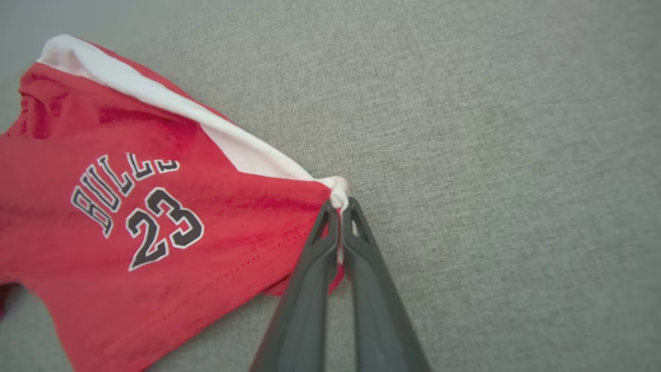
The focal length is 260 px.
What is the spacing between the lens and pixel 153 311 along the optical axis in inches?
4.46

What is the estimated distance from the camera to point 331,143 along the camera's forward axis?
0.137 m

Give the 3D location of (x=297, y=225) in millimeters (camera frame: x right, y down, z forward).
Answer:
(-15, 19, 120)

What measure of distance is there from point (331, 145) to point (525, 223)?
3.72 inches

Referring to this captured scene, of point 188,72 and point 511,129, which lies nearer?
point 511,129

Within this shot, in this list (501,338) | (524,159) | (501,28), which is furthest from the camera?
(501,28)

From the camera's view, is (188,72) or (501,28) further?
(188,72)

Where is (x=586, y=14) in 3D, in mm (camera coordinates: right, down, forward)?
(152, -101, 142)

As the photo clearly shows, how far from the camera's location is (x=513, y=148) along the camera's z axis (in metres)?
0.118

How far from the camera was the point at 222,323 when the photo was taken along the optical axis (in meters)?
0.116

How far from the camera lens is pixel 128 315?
114 mm

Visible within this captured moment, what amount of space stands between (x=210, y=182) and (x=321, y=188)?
5.7 centimetres

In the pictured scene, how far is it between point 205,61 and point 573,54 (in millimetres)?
232

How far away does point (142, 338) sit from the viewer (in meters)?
0.110

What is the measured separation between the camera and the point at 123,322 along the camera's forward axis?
0.114 metres

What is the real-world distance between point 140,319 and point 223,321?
0.122 ft

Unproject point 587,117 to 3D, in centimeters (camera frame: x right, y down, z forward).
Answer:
(12.2, -3.2, 11.6)

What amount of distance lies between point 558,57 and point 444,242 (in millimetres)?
121

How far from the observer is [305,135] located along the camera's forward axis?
0.466 ft

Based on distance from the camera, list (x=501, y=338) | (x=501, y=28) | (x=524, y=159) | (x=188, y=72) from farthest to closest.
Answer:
(x=188, y=72)
(x=501, y=28)
(x=524, y=159)
(x=501, y=338)

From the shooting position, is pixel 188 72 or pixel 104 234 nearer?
pixel 104 234

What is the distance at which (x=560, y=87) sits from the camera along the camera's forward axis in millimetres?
125
